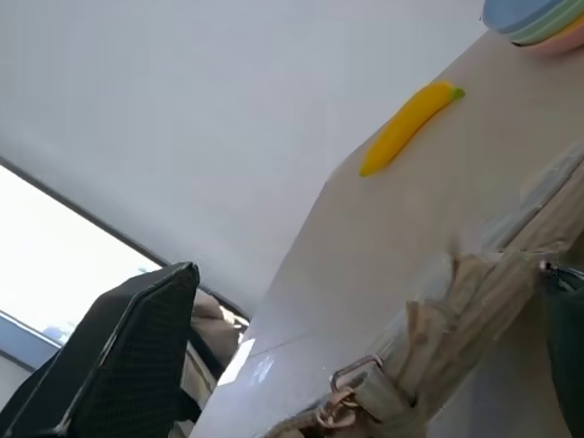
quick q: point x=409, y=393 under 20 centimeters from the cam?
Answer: yes
